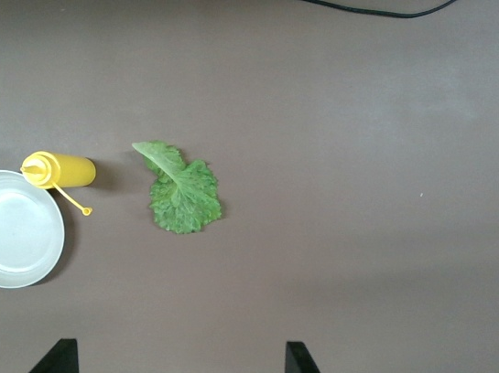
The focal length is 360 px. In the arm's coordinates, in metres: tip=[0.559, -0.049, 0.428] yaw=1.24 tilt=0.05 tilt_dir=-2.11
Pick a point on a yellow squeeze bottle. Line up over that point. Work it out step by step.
Yellow squeeze bottle: at (46, 169)
Going straight down, the gripper lands at: (212, 229)
Offset right in the picture ≈ -0.201 m
Offset up in the picture ≈ 0.096 m
Picture right, in the arm's axes = (cos(yaw), sin(yaw)) = (cos(1.24), sin(1.24)) = (0.325, 0.946)
Picture up, in the arm's axes = (-sin(yaw), cos(yaw)) = (-0.946, 0.325)
Move = offset right × picture right + offset up × picture up = -0.201 × (0.325, 0.946) + 0.096 × (-0.946, 0.325) = (-0.156, -0.159) m
Target = tip + move = (0.559, -0.049) + (-0.156, -0.159) = (0.403, -0.208) m
Length of the move = √((-0.156)² + (-0.159)²) = 0.223 m
Lined up before moving (within 0.02 m)? 0.223 ≥ 0.02, so no
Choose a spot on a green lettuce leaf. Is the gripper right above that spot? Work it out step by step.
Green lettuce leaf: at (184, 205)
Going straight down, the gripper lands at: (212, 229)
Offset right in the picture ≈ -0.044 m
Offset up in the picture ≈ 0.042 m
Picture right, in the arm's axes = (cos(yaw), sin(yaw)) = (cos(1.24), sin(1.24)) = (0.325, 0.946)
Picture up, in the arm's axes = (-sin(yaw), cos(yaw)) = (-0.946, 0.325)
Move = offset right × picture right + offset up × picture up = -0.044 × (0.325, 0.946) + 0.042 × (-0.946, 0.325) = (-0.054, -0.028) m
Target = tip + move = (0.559, -0.049) + (-0.054, -0.028) = (0.505, -0.077) m
Length of the move = √((-0.054)² + (-0.028)²) = 0.061 m
Lined up (within 0.02 m)? 0.061 ≥ 0.02, so no
